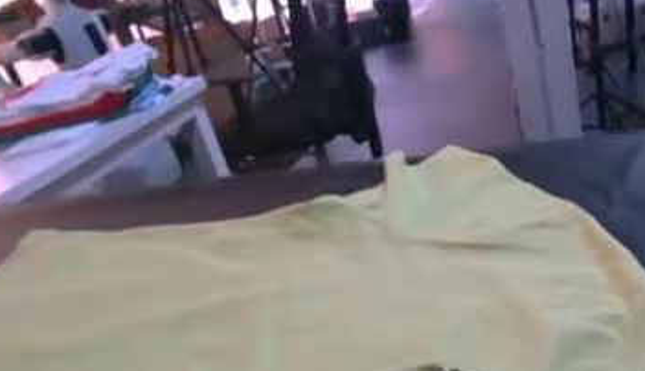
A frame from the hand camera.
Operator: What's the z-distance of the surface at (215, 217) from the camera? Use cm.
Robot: Approx. 58.3 centimetres
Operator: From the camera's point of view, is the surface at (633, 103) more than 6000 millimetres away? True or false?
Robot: False
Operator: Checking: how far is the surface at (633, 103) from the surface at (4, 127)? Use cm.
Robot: Approx. 229.8 centimetres
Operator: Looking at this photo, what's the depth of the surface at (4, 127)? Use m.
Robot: Approx. 1.158 metres
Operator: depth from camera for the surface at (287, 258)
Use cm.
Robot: Approx. 46.7 centimetres
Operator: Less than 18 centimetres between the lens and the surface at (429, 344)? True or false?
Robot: False
